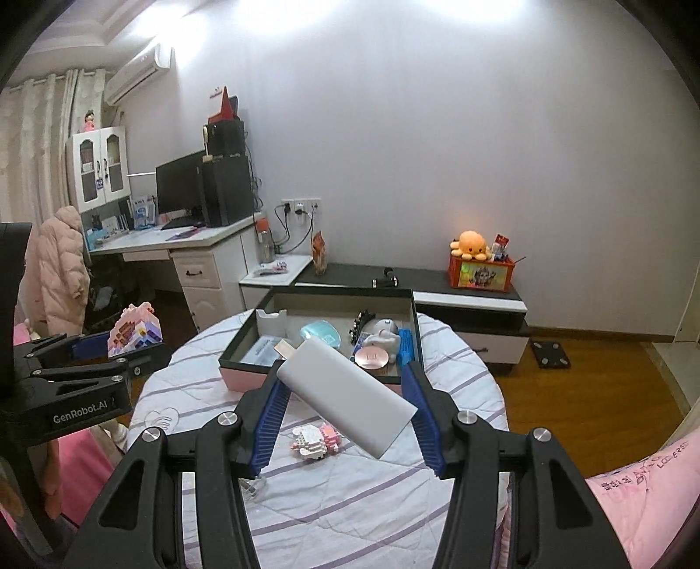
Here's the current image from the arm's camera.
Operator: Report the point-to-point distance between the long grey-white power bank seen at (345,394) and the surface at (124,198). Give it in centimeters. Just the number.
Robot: 275.6
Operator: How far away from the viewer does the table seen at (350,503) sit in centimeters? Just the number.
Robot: 22.0
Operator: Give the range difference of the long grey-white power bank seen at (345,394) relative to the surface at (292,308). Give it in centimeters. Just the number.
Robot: -46.8
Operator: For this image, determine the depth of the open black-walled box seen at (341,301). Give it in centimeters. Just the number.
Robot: 53.3
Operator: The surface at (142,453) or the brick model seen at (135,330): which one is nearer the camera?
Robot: surface at (142,453)
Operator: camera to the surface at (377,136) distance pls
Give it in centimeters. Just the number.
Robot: 121.6
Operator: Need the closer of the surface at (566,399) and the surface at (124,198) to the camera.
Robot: surface at (566,399)
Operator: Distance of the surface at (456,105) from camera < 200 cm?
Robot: Yes.
